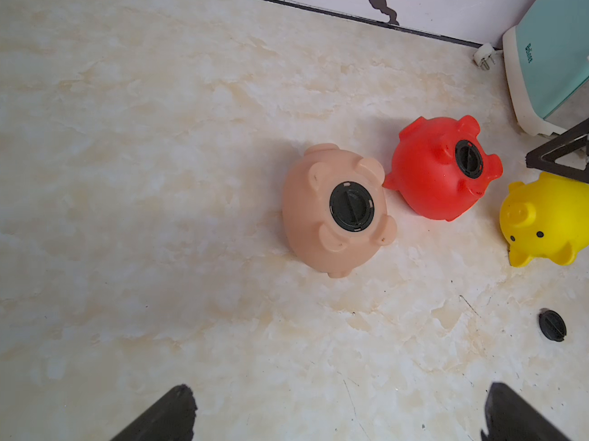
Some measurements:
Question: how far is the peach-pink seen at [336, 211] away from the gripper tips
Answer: Something like 18.1 cm.

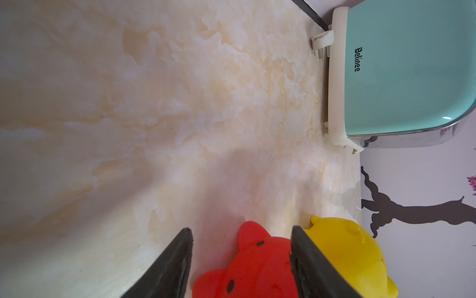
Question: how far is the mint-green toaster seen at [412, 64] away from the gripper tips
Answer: Something like 35.5 cm.

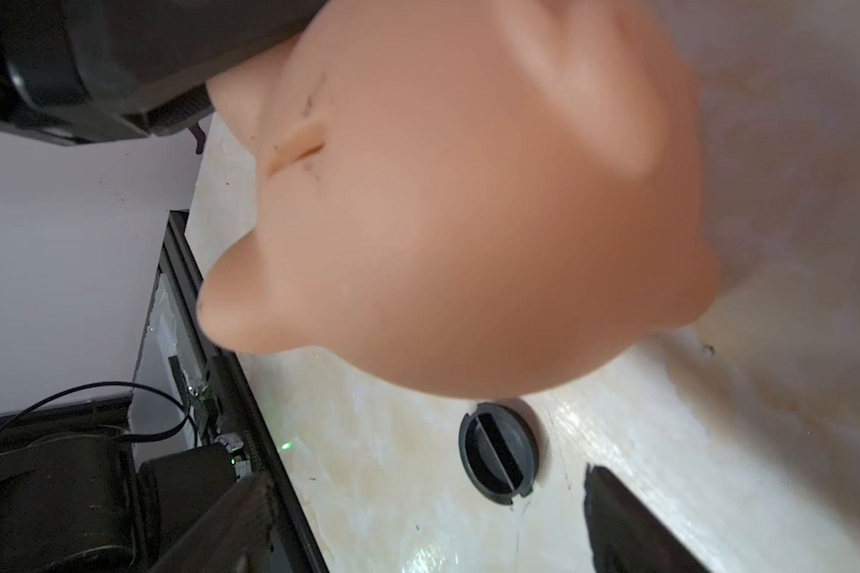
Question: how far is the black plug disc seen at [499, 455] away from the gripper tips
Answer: Something like 7.7 cm.

